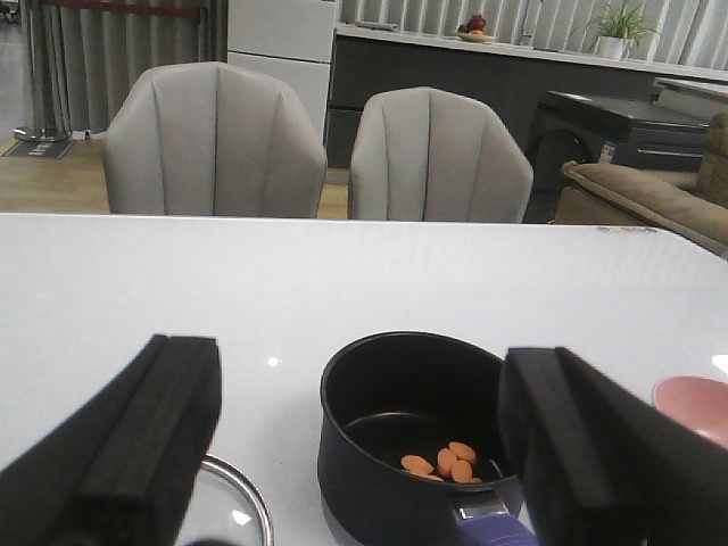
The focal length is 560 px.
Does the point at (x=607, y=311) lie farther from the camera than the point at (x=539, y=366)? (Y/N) Y
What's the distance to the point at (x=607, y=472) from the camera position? ~80 millimeters
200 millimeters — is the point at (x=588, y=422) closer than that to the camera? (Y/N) Y
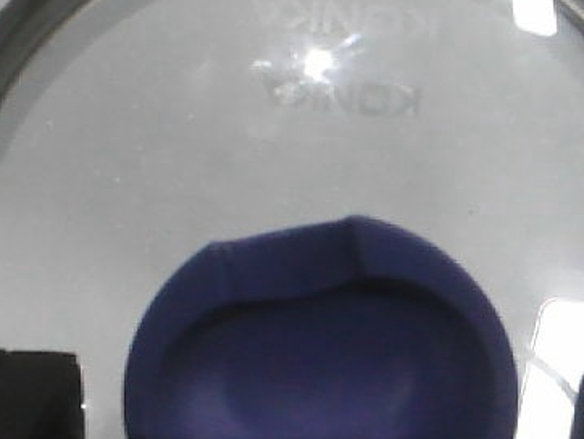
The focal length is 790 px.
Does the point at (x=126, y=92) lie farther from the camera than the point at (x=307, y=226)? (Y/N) Y
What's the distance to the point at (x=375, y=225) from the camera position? ~118 millimeters
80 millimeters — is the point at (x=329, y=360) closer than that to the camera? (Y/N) N
